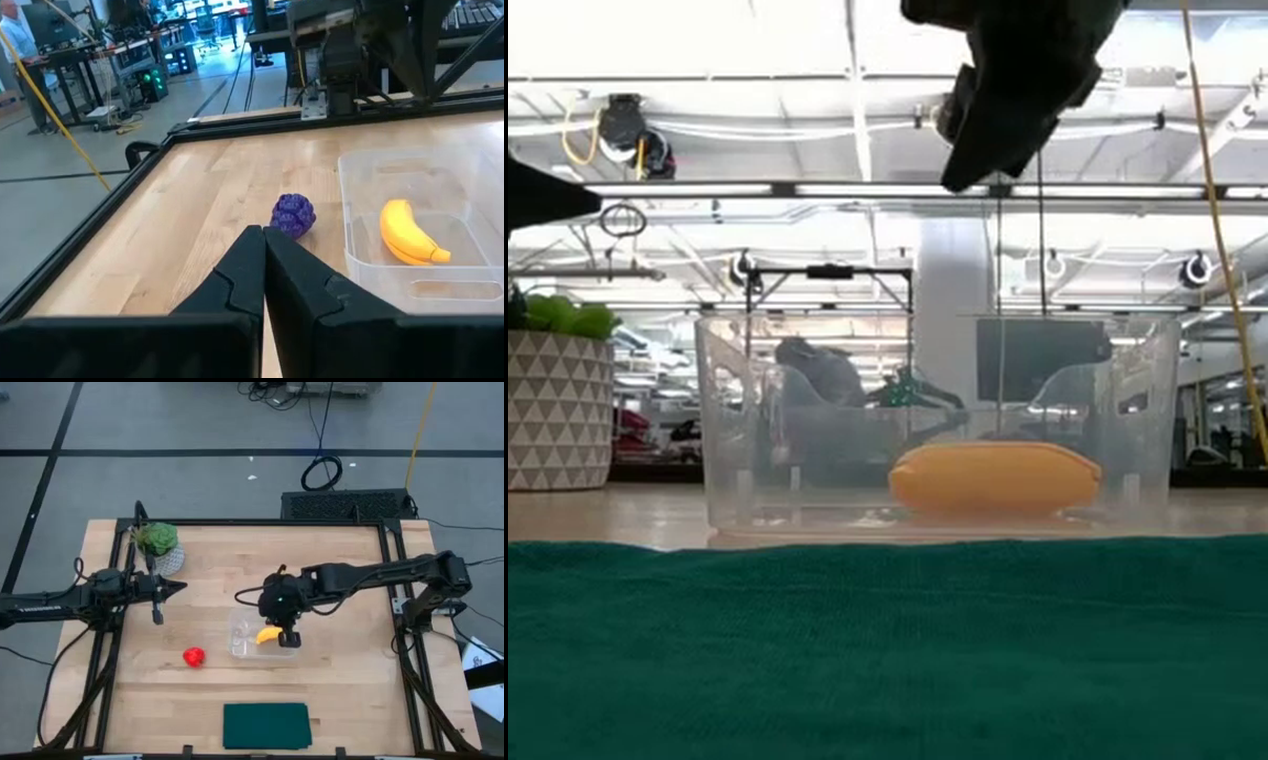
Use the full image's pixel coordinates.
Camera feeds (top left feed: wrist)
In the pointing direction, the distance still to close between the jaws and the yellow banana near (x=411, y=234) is 7.6 inches.
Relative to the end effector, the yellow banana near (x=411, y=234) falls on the right.
